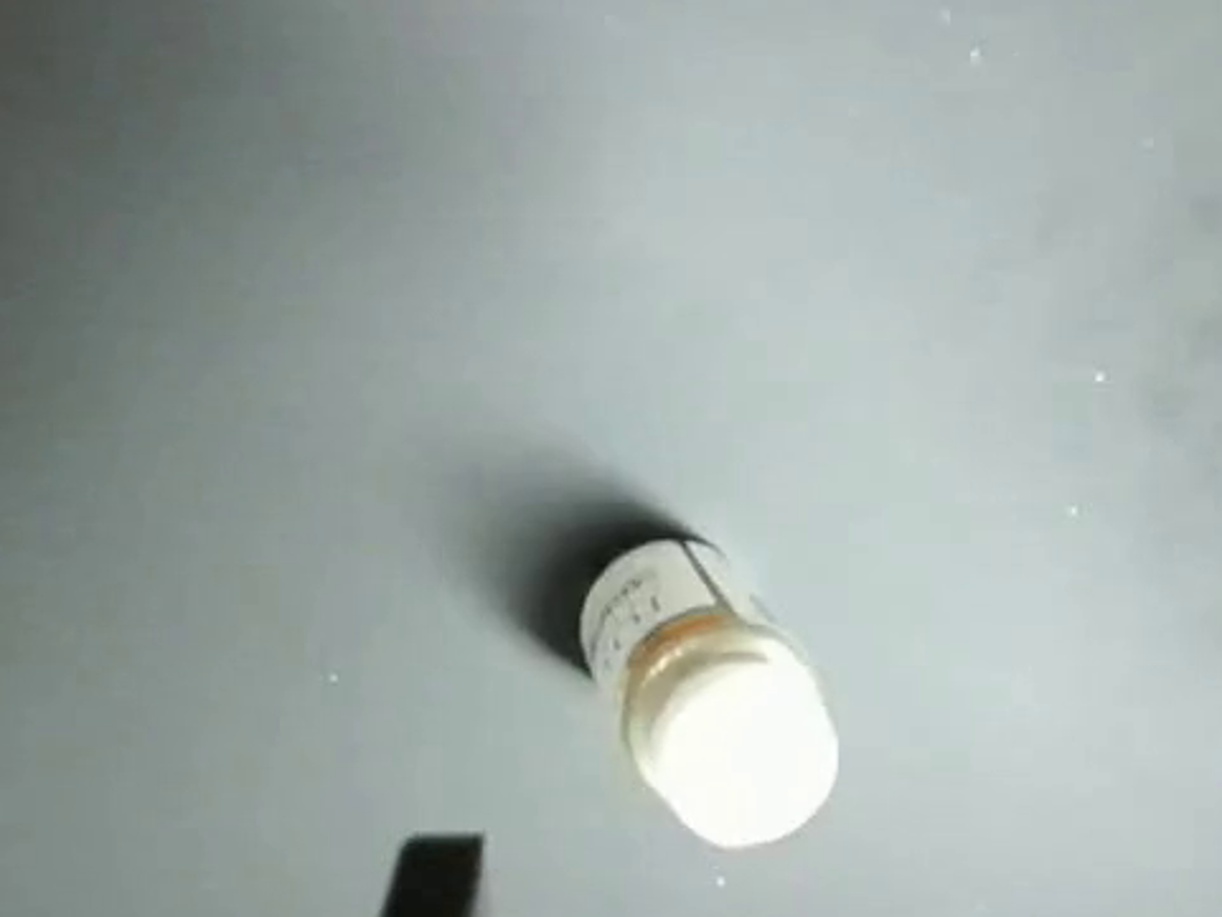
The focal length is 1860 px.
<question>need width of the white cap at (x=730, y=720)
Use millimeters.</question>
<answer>45 mm</answer>
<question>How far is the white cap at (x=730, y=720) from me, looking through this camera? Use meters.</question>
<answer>0.426 m</answer>
